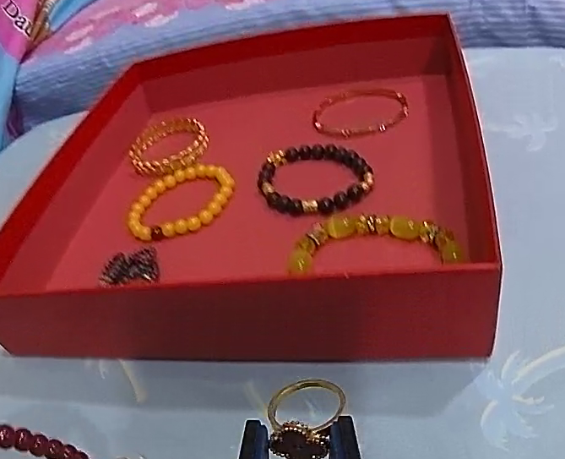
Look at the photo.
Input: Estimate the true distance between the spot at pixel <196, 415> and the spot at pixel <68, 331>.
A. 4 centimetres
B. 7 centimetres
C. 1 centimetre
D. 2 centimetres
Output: B.
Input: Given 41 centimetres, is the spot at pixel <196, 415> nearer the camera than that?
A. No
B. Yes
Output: B.
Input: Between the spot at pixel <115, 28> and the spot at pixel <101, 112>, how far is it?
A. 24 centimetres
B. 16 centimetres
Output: A.
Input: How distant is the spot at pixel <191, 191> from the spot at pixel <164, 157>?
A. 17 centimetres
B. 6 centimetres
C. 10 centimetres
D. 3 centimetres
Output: B.
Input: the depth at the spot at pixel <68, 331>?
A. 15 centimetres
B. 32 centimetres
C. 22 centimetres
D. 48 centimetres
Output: C.
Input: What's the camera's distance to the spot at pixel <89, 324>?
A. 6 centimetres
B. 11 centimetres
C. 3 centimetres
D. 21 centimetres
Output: D.
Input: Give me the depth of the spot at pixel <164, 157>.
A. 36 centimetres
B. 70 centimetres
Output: A.
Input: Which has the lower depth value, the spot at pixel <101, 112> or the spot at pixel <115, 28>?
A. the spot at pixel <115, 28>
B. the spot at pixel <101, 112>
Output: B.
